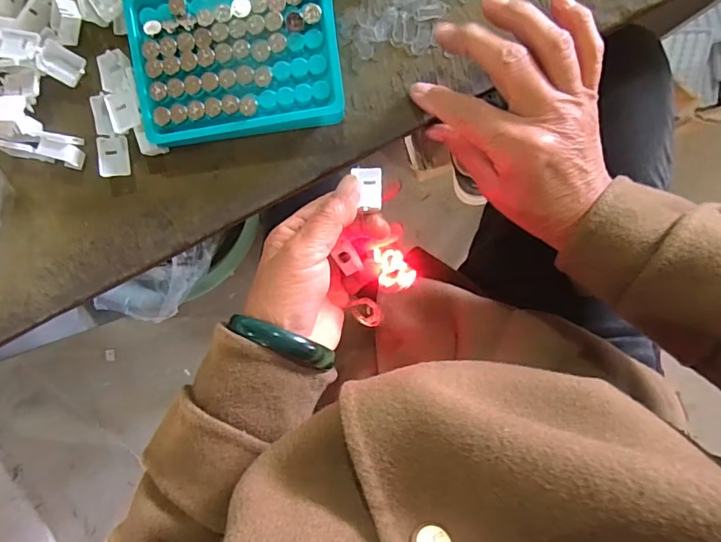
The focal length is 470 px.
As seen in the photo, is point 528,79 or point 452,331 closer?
point 528,79

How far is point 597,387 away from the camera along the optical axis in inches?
9.02

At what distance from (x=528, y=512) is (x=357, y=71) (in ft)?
0.88

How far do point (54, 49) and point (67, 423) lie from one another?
107.8 centimetres

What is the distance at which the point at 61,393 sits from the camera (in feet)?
3.49

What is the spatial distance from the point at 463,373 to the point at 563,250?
13.3 cm

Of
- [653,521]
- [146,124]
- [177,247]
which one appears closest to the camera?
[653,521]

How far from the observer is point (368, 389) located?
0.697ft

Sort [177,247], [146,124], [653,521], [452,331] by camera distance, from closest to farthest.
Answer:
[653,521] → [146,124] → [177,247] → [452,331]

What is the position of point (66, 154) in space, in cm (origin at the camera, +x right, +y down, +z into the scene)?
(-19.7, -7.8, 30.5)

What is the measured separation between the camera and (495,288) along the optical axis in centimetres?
47.7

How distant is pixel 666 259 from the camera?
0.903 feet

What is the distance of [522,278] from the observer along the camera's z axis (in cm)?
45.7

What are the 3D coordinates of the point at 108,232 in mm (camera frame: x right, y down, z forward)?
(-181, -27, 326)

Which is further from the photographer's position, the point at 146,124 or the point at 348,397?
the point at 146,124

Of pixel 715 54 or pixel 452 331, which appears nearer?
pixel 452 331

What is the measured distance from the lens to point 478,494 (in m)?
0.17

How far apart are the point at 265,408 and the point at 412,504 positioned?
0.11 metres

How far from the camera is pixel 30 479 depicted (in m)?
1.06

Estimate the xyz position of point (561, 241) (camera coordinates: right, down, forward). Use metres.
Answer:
(0.129, -0.019, 0.308)

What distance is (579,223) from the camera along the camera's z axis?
295 millimetres

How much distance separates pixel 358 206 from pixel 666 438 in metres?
0.20

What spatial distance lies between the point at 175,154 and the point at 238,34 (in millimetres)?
90
